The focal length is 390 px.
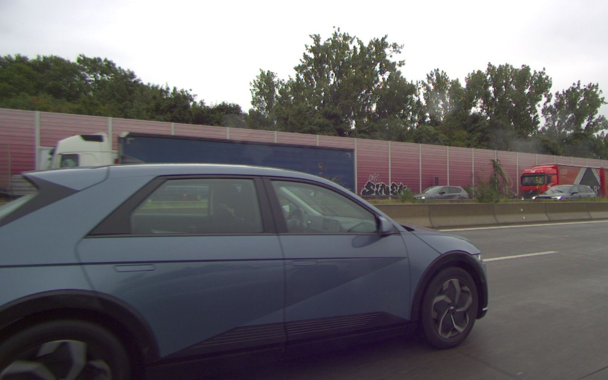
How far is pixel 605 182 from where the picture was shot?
1585 inches

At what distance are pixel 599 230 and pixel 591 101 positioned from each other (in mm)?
67240

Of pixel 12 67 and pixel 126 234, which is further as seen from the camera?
pixel 12 67

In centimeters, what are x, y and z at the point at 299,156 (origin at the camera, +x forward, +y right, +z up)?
(2388, -28, 193)

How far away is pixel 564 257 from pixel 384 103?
72167 millimetres

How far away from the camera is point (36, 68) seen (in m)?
59.0

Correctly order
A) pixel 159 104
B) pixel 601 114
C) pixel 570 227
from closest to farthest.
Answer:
pixel 570 227 → pixel 159 104 → pixel 601 114

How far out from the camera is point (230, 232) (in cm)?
313

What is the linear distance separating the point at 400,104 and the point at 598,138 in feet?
124

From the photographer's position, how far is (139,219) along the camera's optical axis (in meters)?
2.52

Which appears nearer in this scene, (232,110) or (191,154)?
(191,154)

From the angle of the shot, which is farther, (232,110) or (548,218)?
(232,110)

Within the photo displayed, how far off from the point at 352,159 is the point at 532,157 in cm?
3514

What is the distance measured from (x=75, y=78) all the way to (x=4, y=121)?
101 feet

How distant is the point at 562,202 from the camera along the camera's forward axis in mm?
17475

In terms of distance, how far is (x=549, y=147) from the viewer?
55.4 metres

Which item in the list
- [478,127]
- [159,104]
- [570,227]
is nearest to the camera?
[570,227]

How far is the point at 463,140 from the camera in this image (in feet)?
163

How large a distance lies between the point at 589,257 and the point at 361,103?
65300 millimetres

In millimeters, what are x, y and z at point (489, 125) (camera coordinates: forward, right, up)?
(49302, 24196, 8061)

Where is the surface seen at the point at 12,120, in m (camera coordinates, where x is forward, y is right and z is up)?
(25.40, -17.90, 4.15)

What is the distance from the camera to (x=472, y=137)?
1811 inches

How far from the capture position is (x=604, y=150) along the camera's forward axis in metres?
63.1
